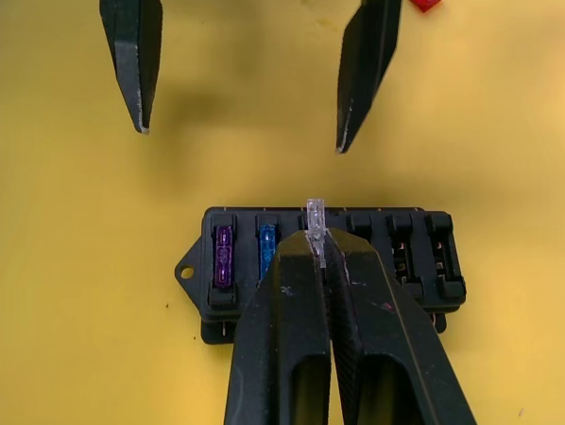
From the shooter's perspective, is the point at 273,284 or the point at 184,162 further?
the point at 184,162

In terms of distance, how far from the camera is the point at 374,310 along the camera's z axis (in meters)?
0.064

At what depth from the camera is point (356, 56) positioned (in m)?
0.131

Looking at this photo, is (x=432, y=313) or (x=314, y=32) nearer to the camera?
(x=432, y=313)

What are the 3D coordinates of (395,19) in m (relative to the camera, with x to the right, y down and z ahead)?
(0.039, -0.067, 0.129)

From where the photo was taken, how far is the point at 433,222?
0.453ft

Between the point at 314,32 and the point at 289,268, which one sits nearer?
the point at 289,268

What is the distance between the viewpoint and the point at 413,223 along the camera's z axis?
0.141m

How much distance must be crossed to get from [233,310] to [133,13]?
0.340 feet

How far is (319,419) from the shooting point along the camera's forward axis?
0.203 feet

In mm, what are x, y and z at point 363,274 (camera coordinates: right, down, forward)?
(15, 12, 71)

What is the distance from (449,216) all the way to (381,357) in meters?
0.099

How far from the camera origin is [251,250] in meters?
0.135

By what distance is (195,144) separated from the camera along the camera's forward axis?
165 mm

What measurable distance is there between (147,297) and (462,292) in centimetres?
11.6

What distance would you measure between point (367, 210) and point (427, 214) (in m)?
0.024

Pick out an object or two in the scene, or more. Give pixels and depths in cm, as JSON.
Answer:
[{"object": "pale translucent fuse", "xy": [313, 217], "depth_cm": 10.4}]

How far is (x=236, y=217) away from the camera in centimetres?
13.9
